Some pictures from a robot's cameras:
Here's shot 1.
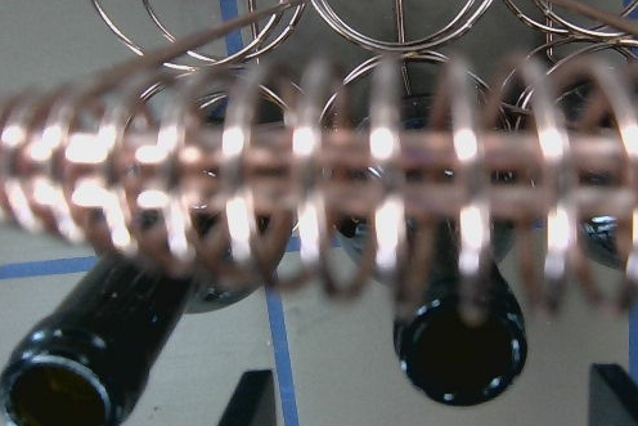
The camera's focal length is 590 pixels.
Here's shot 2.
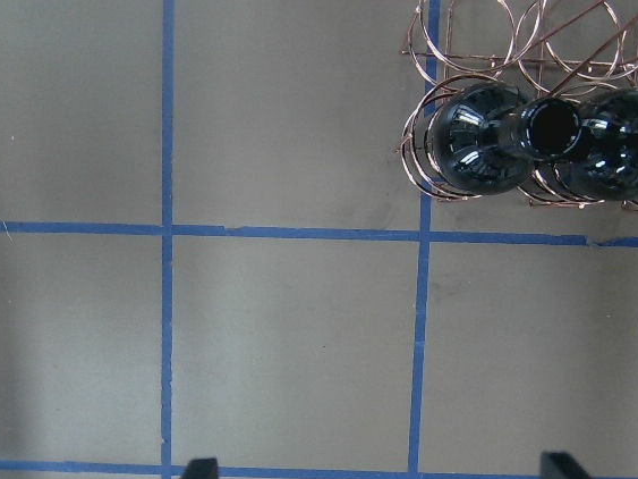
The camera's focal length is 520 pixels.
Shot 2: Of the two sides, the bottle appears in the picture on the right.
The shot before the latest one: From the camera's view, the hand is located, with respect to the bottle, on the right.
